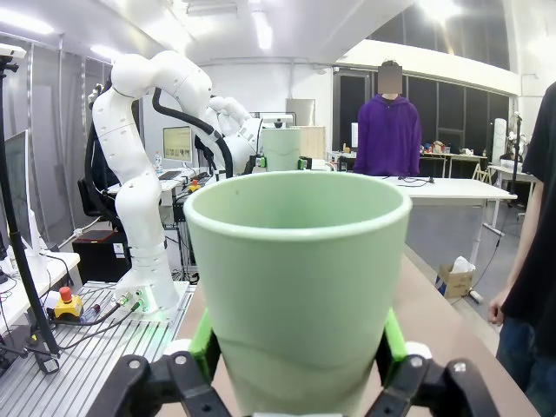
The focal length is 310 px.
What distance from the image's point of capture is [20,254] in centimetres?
43.5

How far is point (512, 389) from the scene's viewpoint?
36.0cm

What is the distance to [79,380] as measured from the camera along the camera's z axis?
55.7 cm

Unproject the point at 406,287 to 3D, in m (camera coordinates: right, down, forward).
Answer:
(0.322, 0.172, 0.726)

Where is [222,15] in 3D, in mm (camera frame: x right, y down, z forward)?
(-627, -2302, 2938)

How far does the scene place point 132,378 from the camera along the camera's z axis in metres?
0.085

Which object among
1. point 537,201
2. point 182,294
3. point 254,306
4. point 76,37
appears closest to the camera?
point 254,306

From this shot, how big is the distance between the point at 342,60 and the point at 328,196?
6.157 meters

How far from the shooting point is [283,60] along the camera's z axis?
5.450 meters

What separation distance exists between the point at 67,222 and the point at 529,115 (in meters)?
8.390

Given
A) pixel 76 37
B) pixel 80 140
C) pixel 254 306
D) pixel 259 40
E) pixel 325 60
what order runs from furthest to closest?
pixel 325 60
pixel 259 40
pixel 80 140
pixel 76 37
pixel 254 306

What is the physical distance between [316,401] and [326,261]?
0.188 feet

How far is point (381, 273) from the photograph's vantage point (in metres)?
0.083

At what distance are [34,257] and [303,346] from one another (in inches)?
40.92

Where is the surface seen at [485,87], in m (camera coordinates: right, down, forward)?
(4.463, -2.858, 5.241)

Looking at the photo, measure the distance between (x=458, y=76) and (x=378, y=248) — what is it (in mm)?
7026

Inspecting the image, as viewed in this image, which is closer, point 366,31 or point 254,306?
point 254,306

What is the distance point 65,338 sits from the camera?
0.684 m

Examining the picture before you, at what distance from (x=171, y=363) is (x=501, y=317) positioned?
2.928 ft

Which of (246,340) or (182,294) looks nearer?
(246,340)

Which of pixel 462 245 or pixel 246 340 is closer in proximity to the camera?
pixel 246 340

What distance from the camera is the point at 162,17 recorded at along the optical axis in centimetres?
278.0

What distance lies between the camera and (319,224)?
0.136 meters
